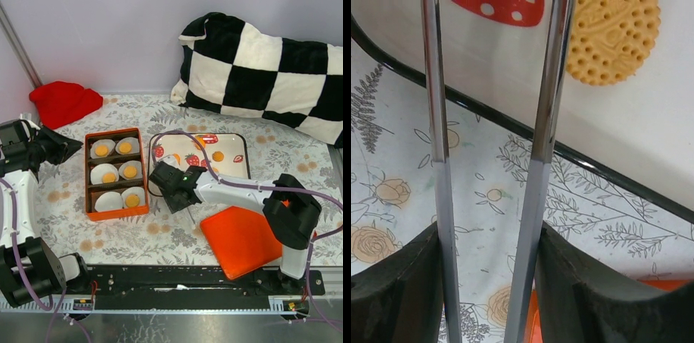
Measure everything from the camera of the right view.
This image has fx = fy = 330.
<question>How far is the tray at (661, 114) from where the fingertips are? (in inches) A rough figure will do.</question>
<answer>4 in</answer>
